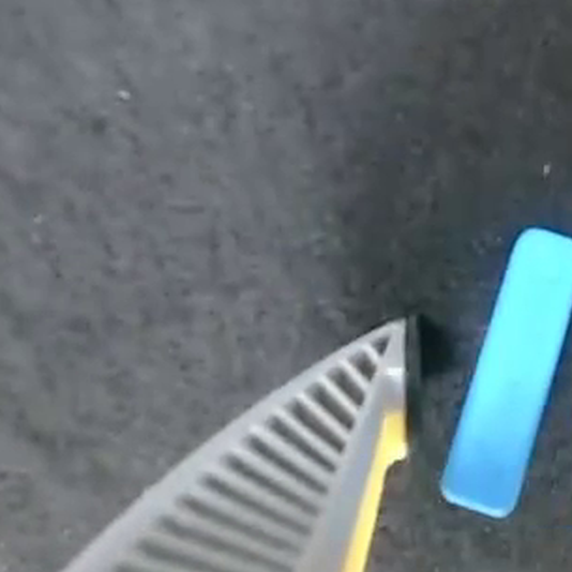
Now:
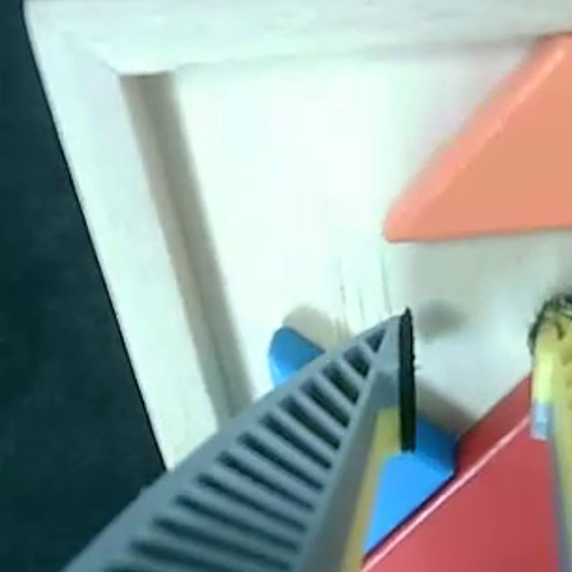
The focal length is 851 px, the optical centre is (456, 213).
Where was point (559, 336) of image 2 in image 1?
moved
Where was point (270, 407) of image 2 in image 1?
on the gripper
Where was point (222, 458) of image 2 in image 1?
on the gripper
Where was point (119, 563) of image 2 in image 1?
on the gripper
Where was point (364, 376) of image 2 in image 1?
on the gripper
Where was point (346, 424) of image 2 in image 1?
on the gripper
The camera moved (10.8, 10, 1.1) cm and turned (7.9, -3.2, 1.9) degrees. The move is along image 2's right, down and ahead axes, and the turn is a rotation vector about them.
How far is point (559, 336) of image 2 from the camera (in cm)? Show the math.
Match in image 1: it moved, so can't triangulate
Depth by eye ≈ 11.8 cm
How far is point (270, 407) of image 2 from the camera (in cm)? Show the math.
Match in image 1: it moves with the camera, so can't triangulate
Depth by eye ≈ 10.1 cm
